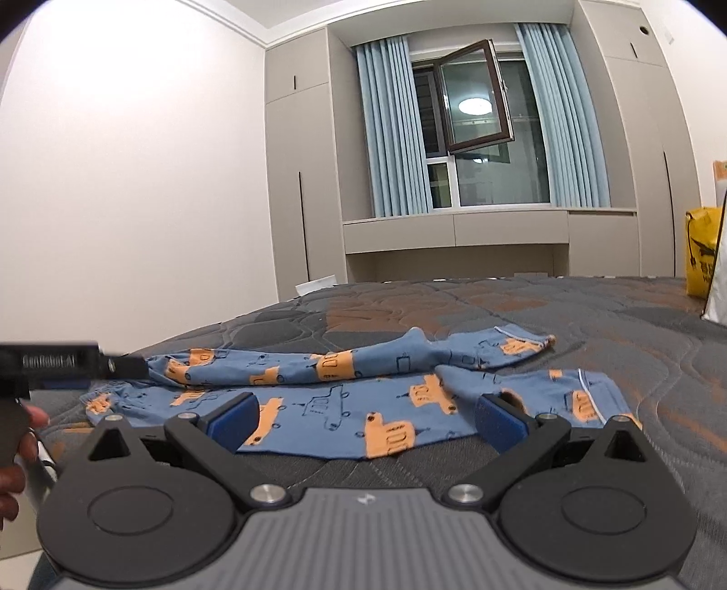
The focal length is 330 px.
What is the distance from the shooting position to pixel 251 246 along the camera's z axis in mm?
2077

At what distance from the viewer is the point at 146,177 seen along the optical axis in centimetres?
132.9

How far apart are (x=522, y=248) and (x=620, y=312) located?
1553mm

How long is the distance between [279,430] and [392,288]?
105.8cm

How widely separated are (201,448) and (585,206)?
96.72 inches

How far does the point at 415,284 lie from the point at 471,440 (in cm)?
115.5

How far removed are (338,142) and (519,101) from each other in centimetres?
159.7

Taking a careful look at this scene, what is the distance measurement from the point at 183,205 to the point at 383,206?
55.11 inches

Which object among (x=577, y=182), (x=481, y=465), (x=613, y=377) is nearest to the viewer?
(x=481, y=465)

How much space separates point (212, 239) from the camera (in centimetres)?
178.3

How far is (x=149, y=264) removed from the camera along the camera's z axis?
140.8 cm

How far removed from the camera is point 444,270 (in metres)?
2.271

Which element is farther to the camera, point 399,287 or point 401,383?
point 399,287

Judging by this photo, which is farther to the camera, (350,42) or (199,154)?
(350,42)

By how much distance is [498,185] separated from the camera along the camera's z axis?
238.6 cm

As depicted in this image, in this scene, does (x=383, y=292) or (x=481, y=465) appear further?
(x=383, y=292)

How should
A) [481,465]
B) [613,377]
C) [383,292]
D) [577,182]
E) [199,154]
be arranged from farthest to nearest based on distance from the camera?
[577,182], [199,154], [383,292], [613,377], [481,465]

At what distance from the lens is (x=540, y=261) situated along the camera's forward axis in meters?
2.024

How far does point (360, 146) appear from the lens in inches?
90.03

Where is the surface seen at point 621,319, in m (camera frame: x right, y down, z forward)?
(0.527, 0.009, 0.561)

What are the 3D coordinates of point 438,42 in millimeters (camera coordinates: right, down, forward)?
(544, -2158, 1982)

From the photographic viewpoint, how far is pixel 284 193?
2159 millimetres

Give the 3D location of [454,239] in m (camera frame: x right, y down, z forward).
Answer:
(0.482, -0.427, 1.840)
